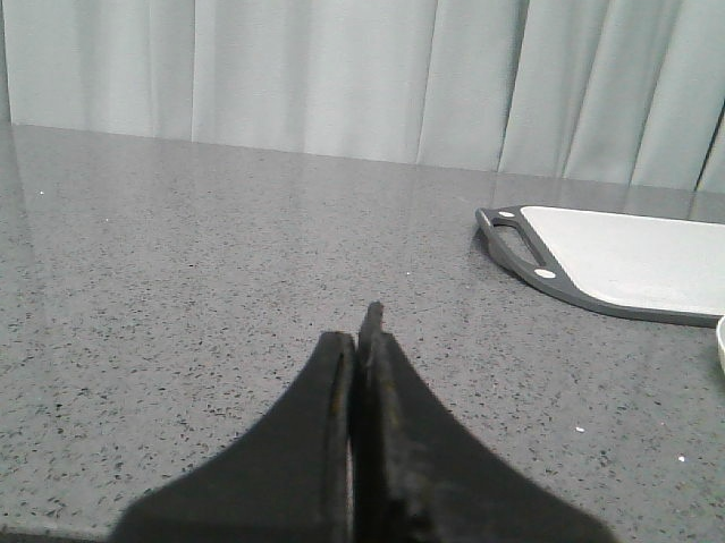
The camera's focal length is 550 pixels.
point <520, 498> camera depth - 65 millimetres
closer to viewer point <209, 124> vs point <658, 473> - point <658, 473>
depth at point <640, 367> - 324 millimetres
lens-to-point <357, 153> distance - 777 millimetres
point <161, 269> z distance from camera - 385 millimetres
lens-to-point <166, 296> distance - 350 millimetres
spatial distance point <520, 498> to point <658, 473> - 220 millimetres
